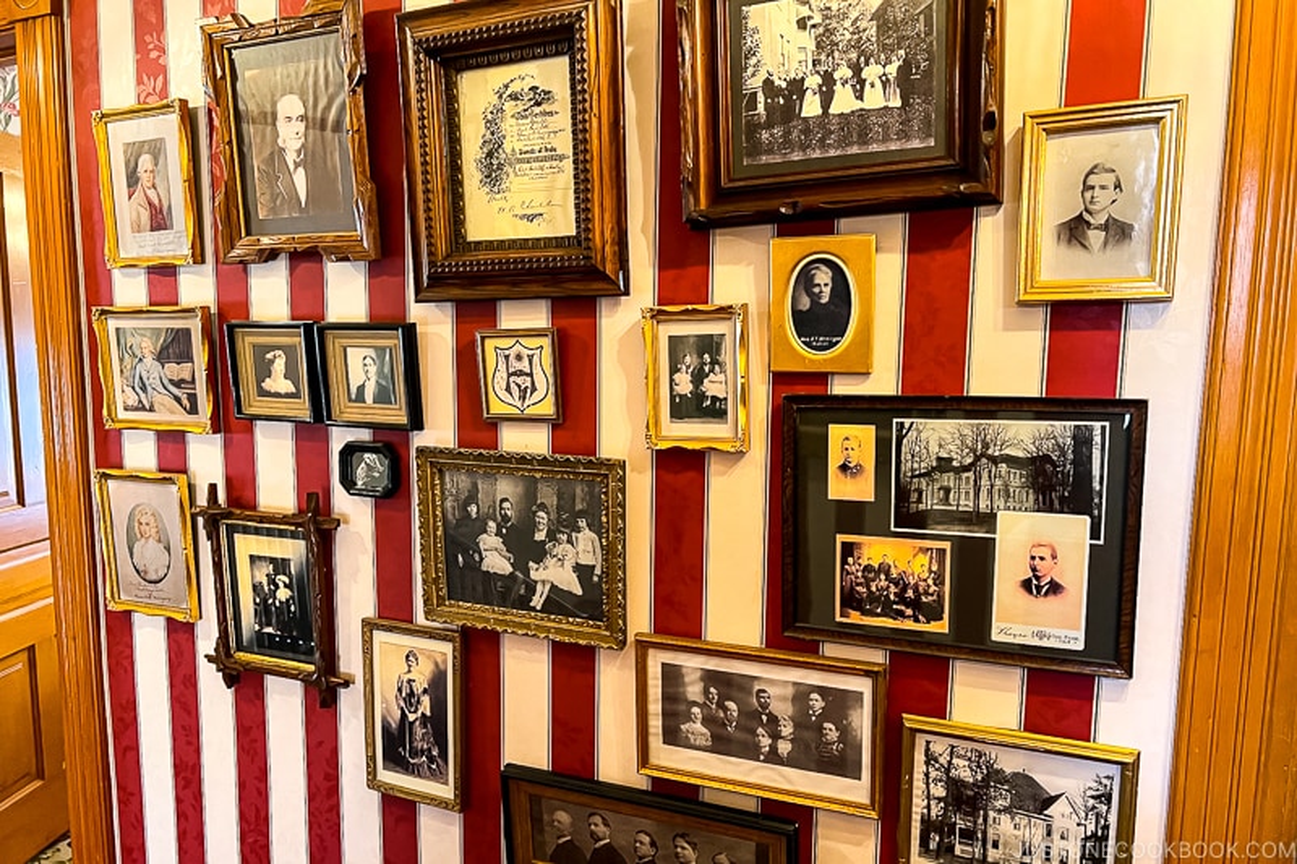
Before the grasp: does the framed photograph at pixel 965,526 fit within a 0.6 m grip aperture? Yep
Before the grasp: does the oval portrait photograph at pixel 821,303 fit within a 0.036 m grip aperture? Nope
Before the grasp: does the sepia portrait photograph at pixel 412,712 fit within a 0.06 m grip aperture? Nope
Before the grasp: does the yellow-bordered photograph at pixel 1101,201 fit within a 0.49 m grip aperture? Yep
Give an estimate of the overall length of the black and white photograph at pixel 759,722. About 0.32 m
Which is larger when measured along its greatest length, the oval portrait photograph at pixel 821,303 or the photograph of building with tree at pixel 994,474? The photograph of building with tree
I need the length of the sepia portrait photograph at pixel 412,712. About 0.27 m
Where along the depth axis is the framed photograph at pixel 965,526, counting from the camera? About 1.20 m
